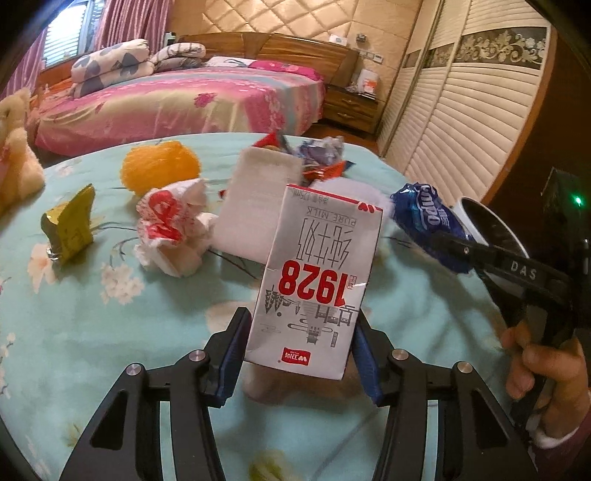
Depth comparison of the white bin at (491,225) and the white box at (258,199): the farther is the white bin.
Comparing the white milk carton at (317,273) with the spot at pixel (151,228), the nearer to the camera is the white milk carton at (317,273).
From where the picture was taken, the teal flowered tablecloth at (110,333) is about 10.7cm away.
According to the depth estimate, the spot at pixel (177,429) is 3.9cm from the camera.
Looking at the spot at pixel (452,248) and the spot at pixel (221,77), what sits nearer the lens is the spot at pixel (452,248).
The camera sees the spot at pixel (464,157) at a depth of 56.6cm.
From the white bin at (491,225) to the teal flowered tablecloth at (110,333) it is 54.7cm.
